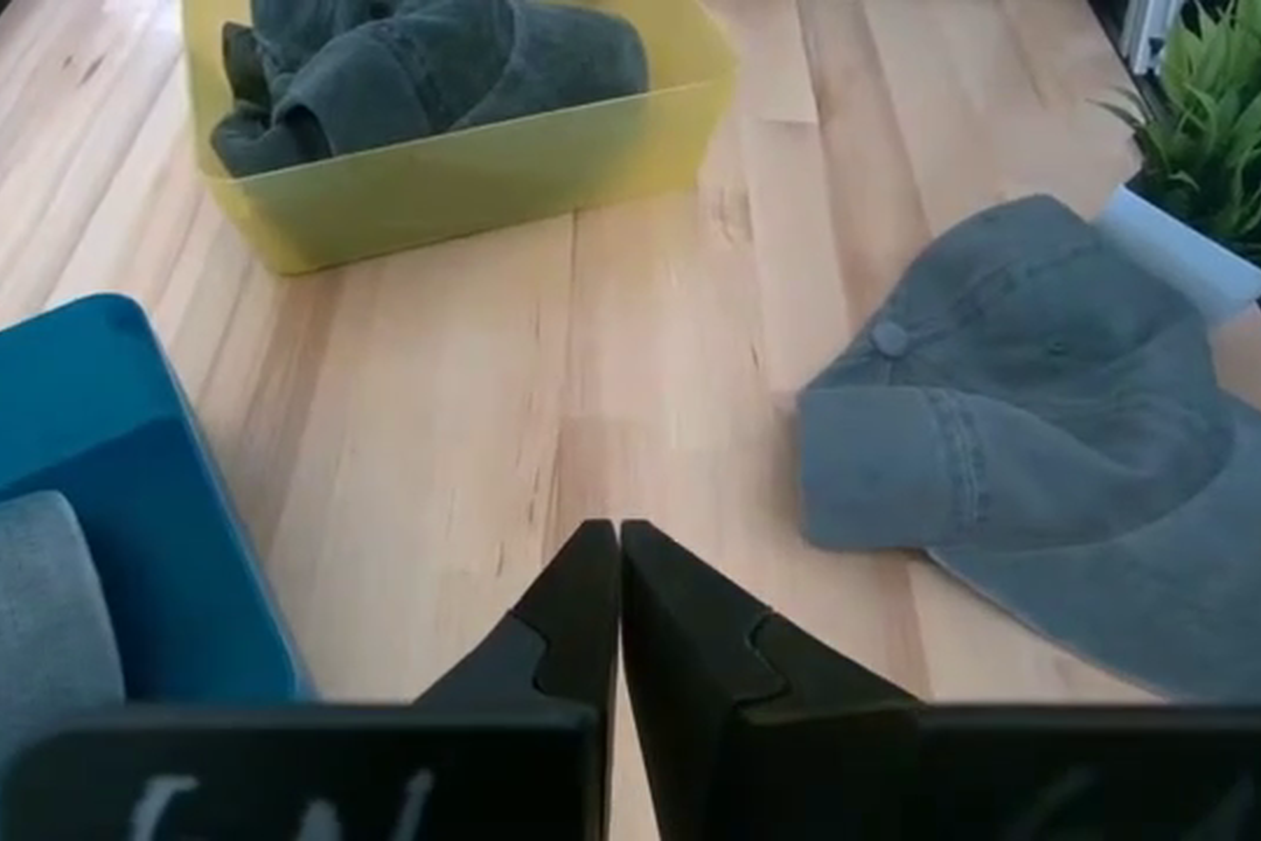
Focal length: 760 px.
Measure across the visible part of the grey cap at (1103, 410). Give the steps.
True span ≈ 14.4 cm
Opposite edges: (1017, 614), (1158, 281)
Span in the image = sqrt((1158 - 1017)^2 + (614 - 281)^2) = 362 px
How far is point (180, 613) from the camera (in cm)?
28.6
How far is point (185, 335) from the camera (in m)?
0.357
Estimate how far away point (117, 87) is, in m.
0.458
